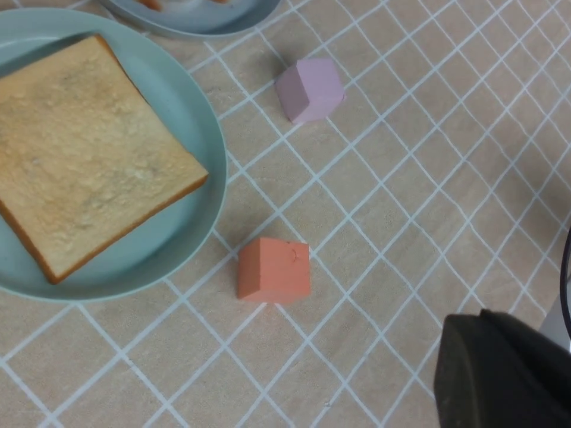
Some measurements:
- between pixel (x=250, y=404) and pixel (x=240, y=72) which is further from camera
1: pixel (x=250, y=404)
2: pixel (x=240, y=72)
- 2
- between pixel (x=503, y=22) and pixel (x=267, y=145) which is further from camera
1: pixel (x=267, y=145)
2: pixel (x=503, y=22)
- 2
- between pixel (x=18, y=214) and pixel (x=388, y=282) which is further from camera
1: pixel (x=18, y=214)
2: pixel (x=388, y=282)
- 2
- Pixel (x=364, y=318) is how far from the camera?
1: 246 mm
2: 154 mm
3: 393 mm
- 3
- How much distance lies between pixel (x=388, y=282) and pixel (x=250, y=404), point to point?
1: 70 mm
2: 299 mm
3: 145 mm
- 3
